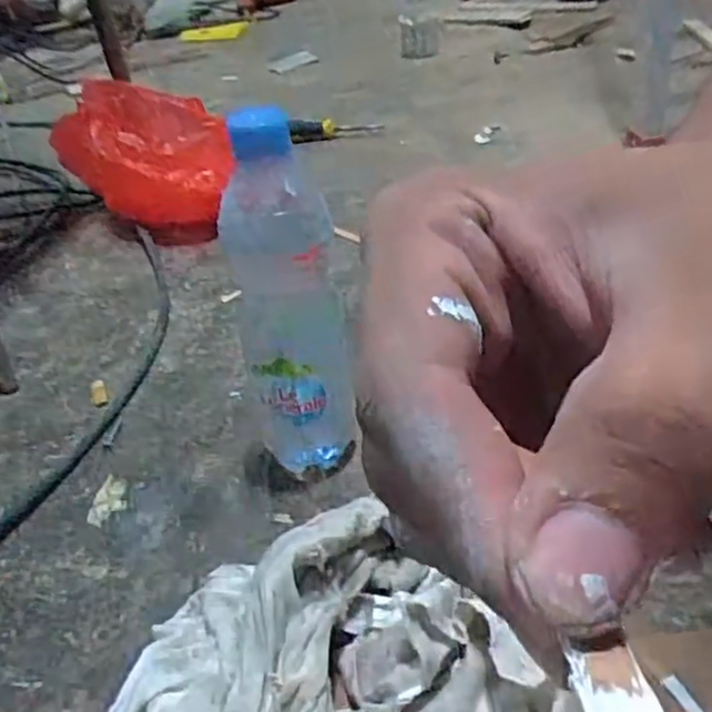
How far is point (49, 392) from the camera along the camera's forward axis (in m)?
0.60

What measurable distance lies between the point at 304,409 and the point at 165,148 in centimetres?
45.3

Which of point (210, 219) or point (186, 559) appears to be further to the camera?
point (210, 219)

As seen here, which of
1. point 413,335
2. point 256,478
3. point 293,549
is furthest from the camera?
point 256,478

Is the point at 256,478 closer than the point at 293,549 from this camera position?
No

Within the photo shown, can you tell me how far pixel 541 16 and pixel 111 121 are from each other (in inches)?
40.81

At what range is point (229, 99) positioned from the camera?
4.127ft

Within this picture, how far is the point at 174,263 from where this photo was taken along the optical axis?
2.500 feet

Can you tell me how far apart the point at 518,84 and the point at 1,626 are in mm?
1053

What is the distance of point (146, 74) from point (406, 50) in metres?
0.49

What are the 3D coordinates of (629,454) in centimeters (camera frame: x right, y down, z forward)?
(3.4, 1.2, 9.1)

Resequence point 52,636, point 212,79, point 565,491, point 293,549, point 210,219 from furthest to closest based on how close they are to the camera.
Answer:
point 212,79 → point 210,219 → point 52,636 → point 293,549 → point 565,491

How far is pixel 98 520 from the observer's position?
48.3cm

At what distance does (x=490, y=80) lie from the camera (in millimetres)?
1192

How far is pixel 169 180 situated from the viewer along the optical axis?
0.76 metres

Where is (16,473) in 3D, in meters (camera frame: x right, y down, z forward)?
(-0.246, 0.085, 0.525)

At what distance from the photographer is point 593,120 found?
1.00 meters

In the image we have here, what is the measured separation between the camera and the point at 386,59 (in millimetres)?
1292

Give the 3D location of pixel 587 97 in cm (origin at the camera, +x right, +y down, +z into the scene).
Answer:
(34.4, -38.5, 108.2)

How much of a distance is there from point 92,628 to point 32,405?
236mm

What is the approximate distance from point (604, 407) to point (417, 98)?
3.690 feet

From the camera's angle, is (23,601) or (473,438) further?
(23,601)

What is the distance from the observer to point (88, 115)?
2.606 feet
